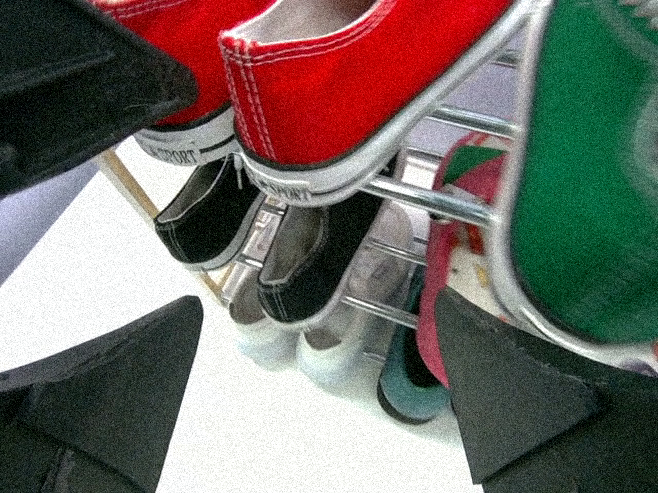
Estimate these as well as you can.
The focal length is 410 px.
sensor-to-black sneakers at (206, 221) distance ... 315 mm
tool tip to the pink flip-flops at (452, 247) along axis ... 118 mm
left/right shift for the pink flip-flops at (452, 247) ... right 98 mm
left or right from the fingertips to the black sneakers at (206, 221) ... left
